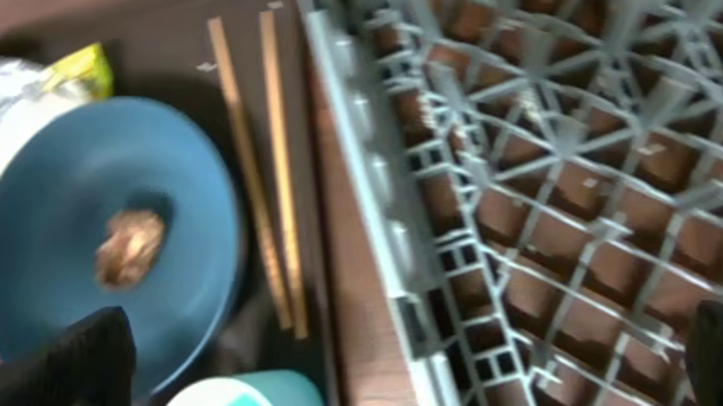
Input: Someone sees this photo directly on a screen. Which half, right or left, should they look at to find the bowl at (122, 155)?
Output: left
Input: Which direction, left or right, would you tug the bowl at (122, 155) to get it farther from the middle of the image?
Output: left
